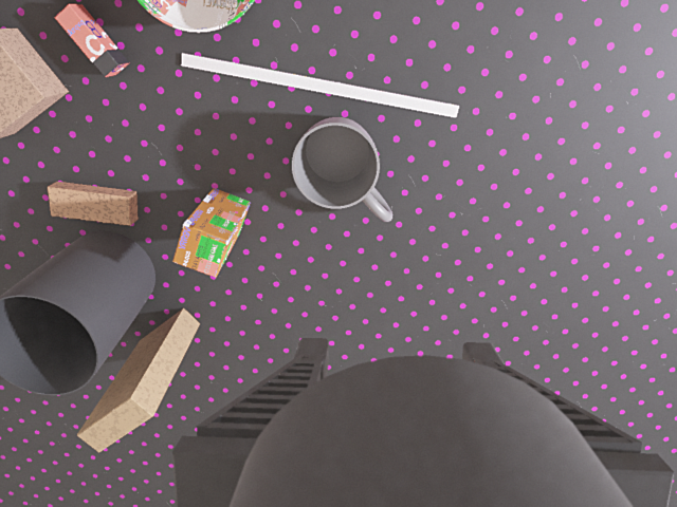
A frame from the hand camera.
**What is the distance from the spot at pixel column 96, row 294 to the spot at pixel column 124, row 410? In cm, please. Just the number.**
10

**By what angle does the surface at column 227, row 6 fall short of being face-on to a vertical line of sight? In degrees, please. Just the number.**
46

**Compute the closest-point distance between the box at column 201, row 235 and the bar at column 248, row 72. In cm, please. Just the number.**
11

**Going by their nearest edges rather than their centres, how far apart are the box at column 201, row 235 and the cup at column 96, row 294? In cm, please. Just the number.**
7

